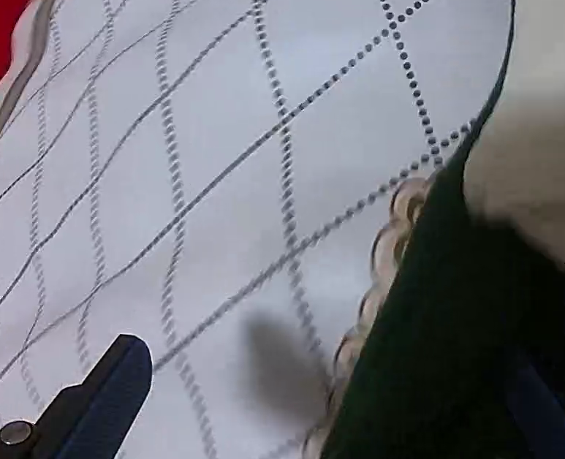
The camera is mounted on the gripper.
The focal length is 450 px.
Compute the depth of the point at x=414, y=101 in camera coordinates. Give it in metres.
0.153 m.
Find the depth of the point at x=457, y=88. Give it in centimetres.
That's 14.7 cm.
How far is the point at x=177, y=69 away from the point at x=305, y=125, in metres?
~0.082 m
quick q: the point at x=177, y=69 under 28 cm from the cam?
yep
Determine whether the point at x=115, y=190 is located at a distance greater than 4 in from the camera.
yep
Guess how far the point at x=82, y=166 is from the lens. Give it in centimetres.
I'd estimate 22.6 cm.
